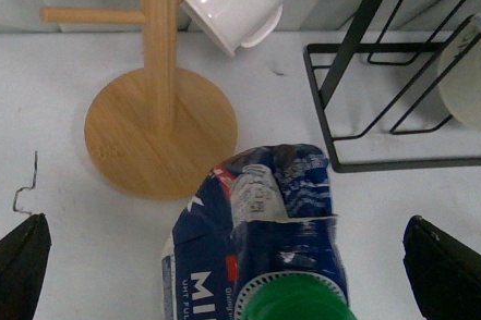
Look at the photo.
the move, not forward, that aims the claw at the milk at column 267, row 294? Roughly is fine.
right: 0.01 m; down: 0.02 m
